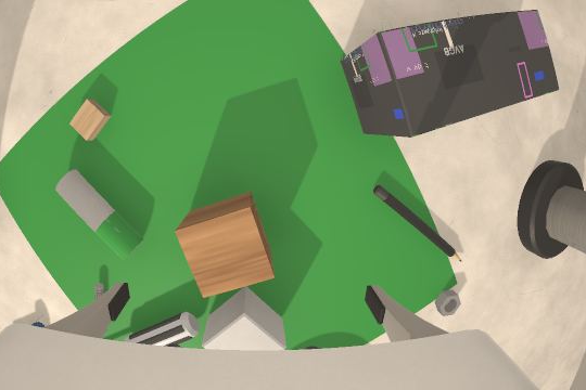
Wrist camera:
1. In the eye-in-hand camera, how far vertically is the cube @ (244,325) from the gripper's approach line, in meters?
Down: 0.055 m
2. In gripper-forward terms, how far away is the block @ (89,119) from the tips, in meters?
~0.086 m
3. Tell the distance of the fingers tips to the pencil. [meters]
~0.147 m
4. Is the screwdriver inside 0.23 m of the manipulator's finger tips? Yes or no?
Yes
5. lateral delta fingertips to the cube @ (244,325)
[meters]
Left: 0.003 m
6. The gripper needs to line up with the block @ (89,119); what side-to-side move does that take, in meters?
Left: 0.106 m
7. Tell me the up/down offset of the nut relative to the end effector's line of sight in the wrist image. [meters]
Down: 0.076 m
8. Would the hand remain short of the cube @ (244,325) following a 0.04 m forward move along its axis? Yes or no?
Yes
